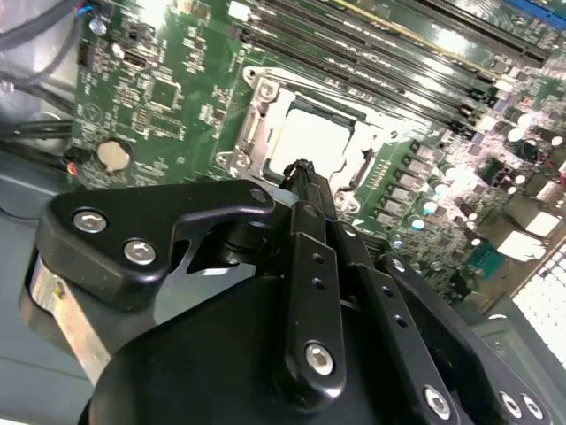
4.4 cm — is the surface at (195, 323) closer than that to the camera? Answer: no
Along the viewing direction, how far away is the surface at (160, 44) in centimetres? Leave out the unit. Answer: 19.8
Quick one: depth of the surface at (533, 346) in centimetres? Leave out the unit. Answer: 20.9
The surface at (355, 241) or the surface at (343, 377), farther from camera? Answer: surface at (355, 241)
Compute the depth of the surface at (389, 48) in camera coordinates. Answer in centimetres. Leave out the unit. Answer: 19.4
